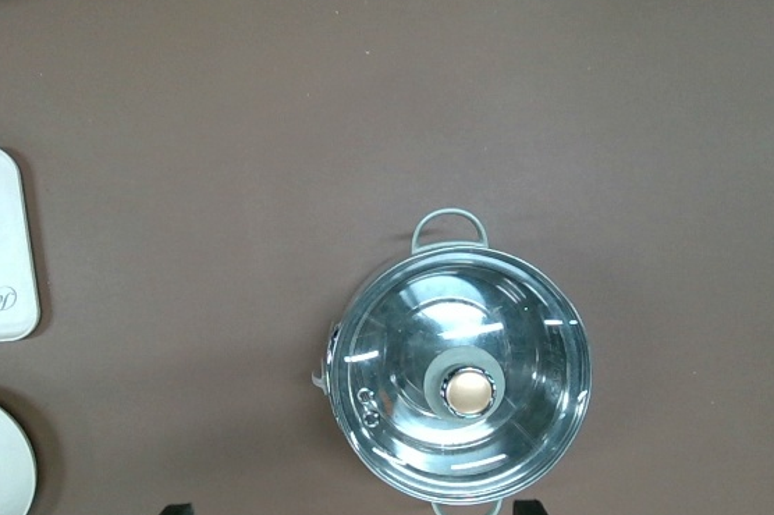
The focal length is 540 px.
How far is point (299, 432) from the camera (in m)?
0.634
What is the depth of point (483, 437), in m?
0.566
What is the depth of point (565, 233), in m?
0.612
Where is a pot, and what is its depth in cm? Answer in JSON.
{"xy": [457, 376], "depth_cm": 44.9}
